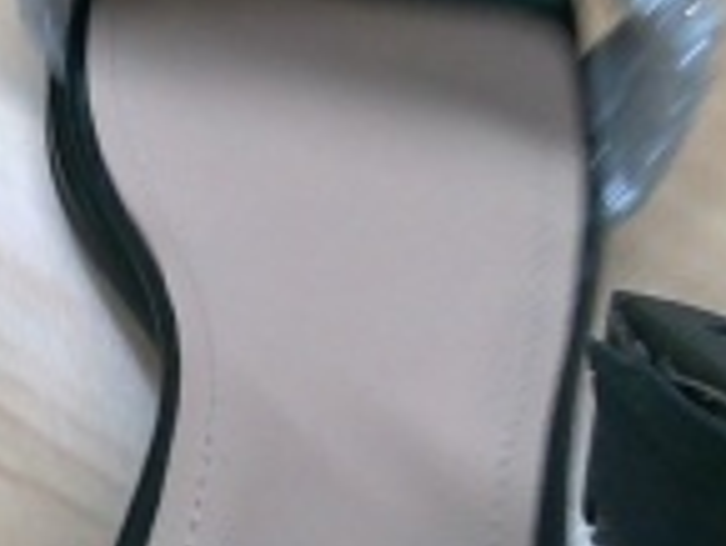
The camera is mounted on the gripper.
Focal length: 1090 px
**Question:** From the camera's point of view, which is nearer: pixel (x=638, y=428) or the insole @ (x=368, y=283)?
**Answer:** pixel (x=638, y=428)

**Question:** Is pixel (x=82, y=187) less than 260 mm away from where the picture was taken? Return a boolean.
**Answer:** True

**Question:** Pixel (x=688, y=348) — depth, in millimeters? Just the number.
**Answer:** 92

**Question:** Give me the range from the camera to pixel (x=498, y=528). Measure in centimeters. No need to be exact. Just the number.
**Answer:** 13

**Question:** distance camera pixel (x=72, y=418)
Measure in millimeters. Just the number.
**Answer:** 159

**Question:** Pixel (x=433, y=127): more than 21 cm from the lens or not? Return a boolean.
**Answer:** False

